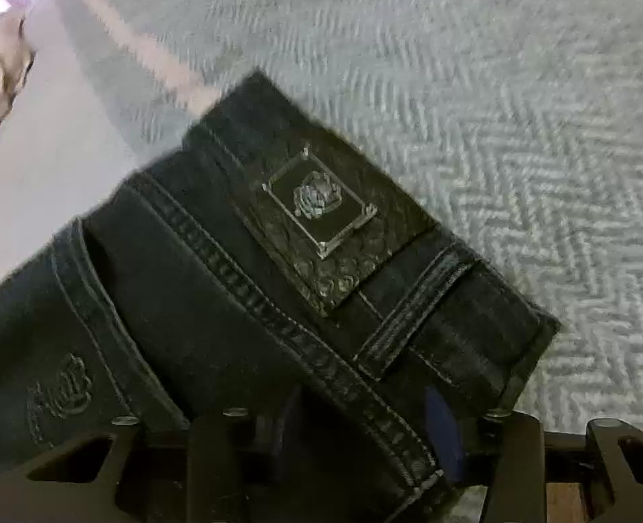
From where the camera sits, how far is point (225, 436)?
0.085 m

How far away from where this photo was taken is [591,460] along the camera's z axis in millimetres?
74

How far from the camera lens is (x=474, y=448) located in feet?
0.284

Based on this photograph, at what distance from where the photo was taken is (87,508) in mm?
59

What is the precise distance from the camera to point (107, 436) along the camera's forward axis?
81 mm

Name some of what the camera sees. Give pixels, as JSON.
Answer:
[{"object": "bed", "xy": [633, 143]}, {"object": "jeans", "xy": [232, 290]}]

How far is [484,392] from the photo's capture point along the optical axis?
13.7 cm

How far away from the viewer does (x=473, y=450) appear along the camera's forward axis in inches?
3.39

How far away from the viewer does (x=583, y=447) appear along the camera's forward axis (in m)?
0.079
